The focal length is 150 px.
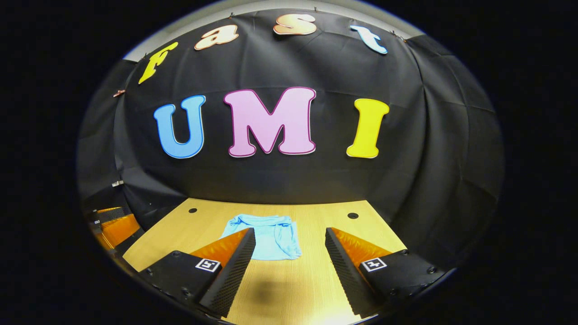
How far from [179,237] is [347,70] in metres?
1.107

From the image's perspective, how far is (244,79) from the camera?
0.473 metres

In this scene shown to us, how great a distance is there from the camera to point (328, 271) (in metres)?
0.318

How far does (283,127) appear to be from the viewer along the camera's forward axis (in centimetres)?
55.8

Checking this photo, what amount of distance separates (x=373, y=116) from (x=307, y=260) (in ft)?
2.302

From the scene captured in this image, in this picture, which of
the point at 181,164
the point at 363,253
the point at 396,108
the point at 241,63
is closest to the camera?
the point at 363,253

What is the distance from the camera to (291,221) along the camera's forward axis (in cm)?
59.9

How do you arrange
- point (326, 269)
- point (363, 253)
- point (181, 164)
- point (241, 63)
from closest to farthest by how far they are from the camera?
point (363, 253)
point (326, 269)
point (241, 63)
point (181, 164)

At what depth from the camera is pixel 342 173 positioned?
2.151 feet

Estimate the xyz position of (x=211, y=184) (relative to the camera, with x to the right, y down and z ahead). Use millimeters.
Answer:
(-421, 114, 685)

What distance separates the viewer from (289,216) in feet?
2.128

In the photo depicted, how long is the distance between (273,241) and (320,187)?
1.192 feet

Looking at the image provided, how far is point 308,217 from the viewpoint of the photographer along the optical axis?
63.4 centimetres

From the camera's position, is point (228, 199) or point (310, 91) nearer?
point (310, 91)

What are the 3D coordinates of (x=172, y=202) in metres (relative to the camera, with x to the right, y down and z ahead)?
(-0.796, 0.280, 0.712)

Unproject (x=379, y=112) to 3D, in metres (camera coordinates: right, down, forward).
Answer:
(0.410, -0.280, 0.528)

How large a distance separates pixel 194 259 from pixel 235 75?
665 mm

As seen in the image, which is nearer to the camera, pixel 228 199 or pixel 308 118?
pixel 308 118

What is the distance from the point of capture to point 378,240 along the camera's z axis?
41.3cm

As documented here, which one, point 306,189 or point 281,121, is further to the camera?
point 306,189

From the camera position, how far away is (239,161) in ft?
2.029

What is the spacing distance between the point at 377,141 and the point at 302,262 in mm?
650

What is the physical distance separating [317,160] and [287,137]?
17.0cm
